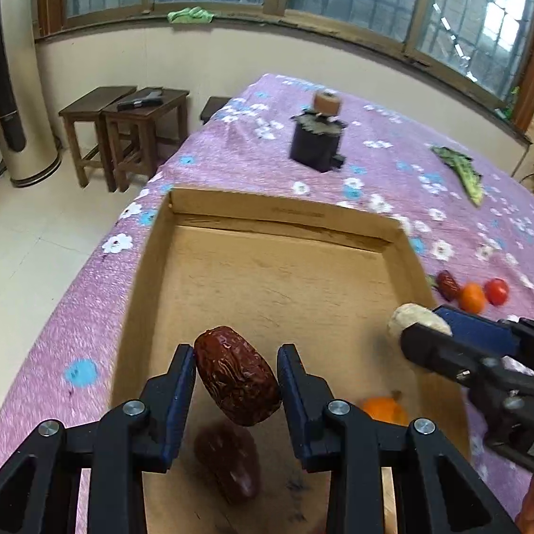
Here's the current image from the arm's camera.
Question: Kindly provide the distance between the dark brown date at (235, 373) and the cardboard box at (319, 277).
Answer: 0.138 m

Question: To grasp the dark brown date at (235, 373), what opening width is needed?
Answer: 0.025 m

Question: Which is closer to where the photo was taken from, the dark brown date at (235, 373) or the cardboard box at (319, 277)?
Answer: the dark brown date

